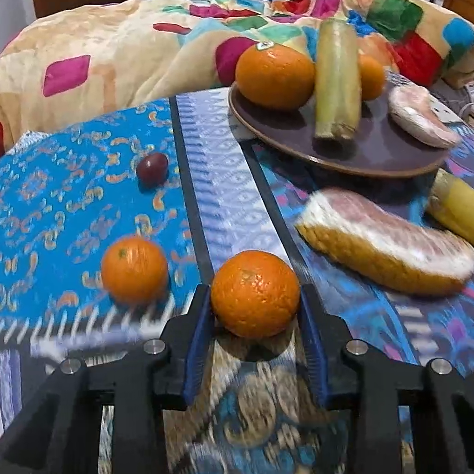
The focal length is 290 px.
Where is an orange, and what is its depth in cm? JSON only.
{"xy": [255, 293], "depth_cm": 10.2}
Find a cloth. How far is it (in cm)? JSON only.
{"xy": [256, 433], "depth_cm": 9.4}
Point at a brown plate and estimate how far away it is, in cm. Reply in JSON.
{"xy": [349, 153], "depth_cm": 19.8}
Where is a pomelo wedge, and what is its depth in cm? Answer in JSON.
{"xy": [419, 116], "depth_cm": 19.9}
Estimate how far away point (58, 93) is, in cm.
35.4
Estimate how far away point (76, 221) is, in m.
0.159
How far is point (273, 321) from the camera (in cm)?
10.2
